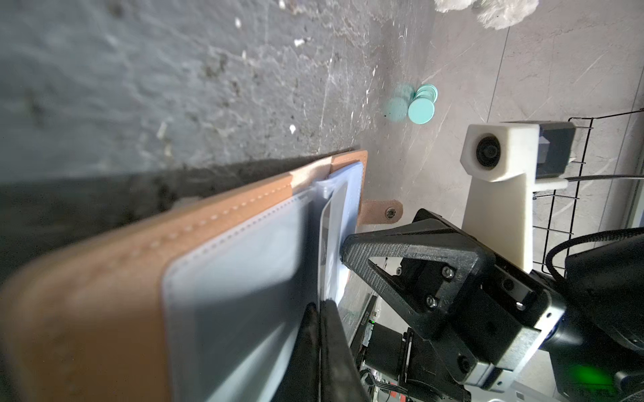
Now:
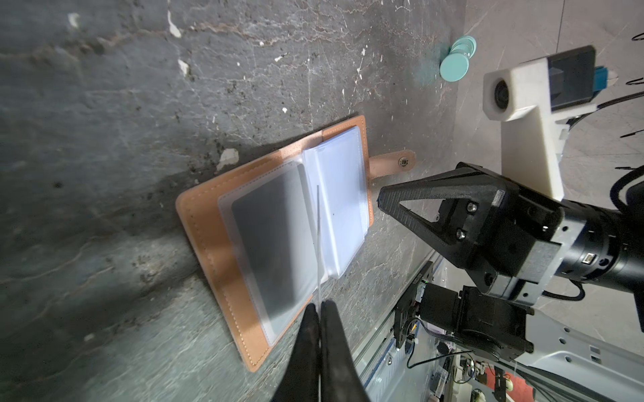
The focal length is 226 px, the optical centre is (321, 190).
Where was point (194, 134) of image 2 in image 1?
[94, 163]
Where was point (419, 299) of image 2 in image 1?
[366, 343]
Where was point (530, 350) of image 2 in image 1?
[468, 400]
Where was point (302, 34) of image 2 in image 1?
[331, 20]
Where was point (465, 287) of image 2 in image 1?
[409, 330]
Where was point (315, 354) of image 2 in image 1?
on the gripper
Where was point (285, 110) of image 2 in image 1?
[293, 129]
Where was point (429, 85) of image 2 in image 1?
[400, 122]
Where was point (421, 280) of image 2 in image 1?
[368, 320]
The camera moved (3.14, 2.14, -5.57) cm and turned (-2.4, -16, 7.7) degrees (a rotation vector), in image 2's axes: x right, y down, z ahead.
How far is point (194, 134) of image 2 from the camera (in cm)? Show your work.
In image 1: (94, 163)
Lens distortion: small
With the camera's turn undone = (94, 163) rotated by (2.4, 16, -7.7) degrees = (193, 181)
Parallax in y = 181 - 134 = 47 px
Pixels from centre = 181 - 190 = -9 px
Depth = (focal length · move down - pixels from centre · move ahead) / parallax = (226 · 2.14 - (-9) · (-5.57)) / 47 = (483.64 - 50.13) / 47 = 433.51 / 47 = 9.2 cm
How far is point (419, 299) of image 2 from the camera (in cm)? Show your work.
In image 1: (366, 343)
Lens distortion: small, but non-square pixels can throw off triangulation
Depth ≈ 39.9 cm
